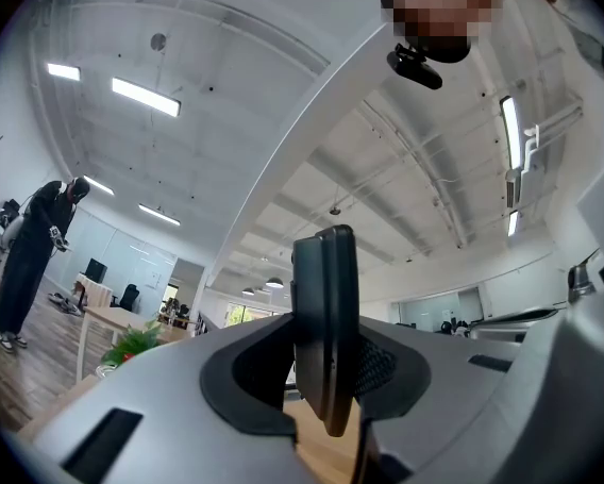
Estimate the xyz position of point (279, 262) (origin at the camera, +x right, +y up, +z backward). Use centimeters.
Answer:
(-87.6, -77.3, -611.2)

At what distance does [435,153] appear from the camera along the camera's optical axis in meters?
1.83

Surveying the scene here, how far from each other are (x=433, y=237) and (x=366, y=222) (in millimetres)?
2335

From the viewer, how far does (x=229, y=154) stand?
9.052 ft

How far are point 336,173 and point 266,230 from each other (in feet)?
9.42

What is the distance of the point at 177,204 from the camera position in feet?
13.84

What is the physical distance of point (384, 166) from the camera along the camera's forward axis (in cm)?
250.3

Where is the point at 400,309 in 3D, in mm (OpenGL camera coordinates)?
(4002, -2794, -5689)

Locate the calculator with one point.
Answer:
(330, 330)

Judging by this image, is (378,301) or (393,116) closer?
(393,116)

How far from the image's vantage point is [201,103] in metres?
1.87

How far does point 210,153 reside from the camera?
2.75 m

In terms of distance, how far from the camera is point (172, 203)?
4.18 m

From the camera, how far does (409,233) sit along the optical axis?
4085mm

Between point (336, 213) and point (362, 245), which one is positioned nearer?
point (336, 213)

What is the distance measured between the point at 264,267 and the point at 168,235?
3.69 metres

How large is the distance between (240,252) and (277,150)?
5.14 metres

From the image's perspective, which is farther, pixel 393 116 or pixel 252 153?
pixel 252 153
